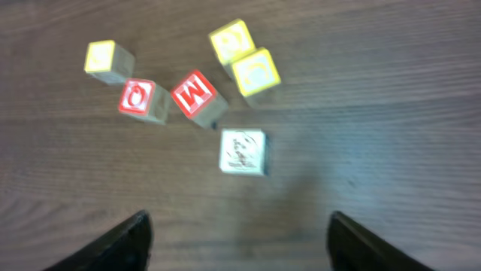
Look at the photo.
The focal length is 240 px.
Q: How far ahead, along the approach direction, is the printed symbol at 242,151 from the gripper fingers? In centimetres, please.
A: 7.8 cm
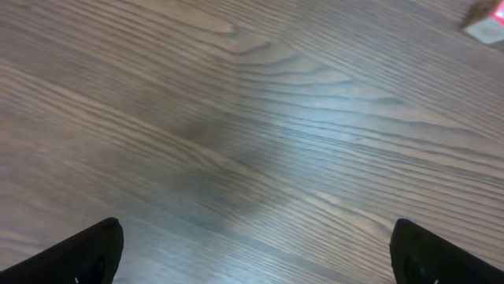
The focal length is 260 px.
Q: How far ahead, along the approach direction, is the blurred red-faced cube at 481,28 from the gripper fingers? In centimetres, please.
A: 19.0 cm
